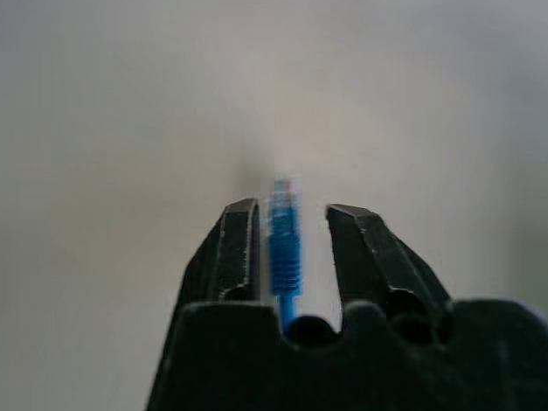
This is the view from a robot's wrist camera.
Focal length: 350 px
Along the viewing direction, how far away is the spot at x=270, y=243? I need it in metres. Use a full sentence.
The spot at x=270, y=243 is at a depth of 0.113 metres.
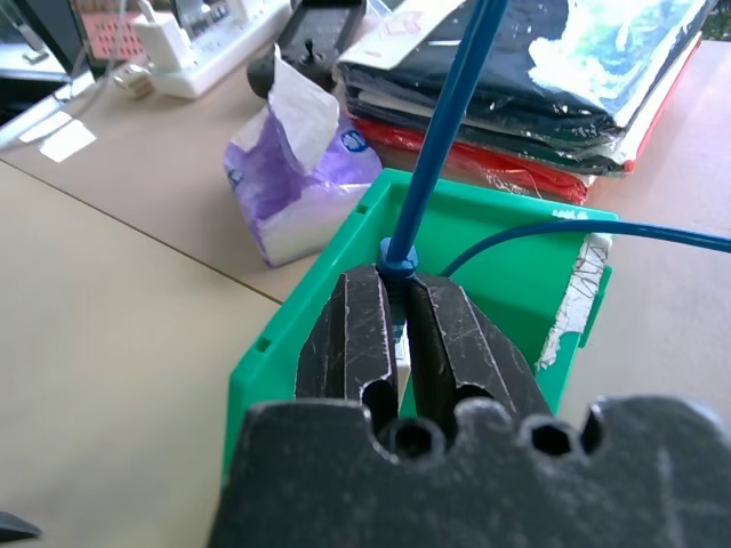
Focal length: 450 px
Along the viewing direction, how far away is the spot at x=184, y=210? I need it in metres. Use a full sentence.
The spot at x=184, y=210 is at a depth of 0.390 metres.
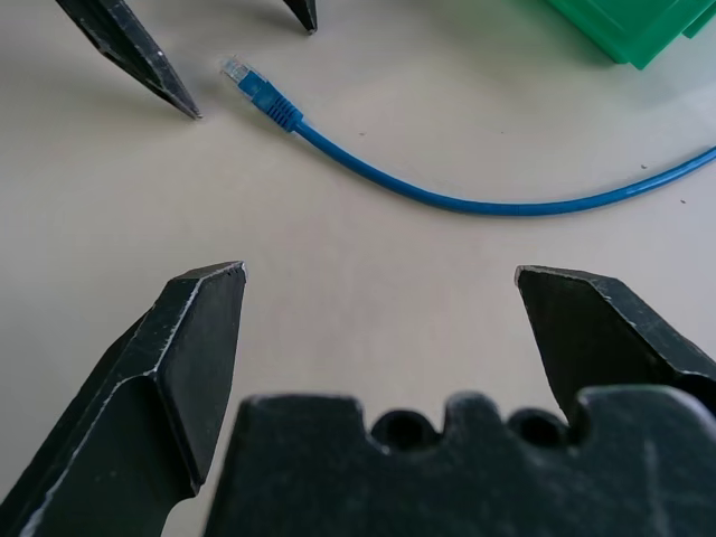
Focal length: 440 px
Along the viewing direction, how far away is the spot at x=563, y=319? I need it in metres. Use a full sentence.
The spot at x=563, y=319 is at a depth of 0.083 metres.
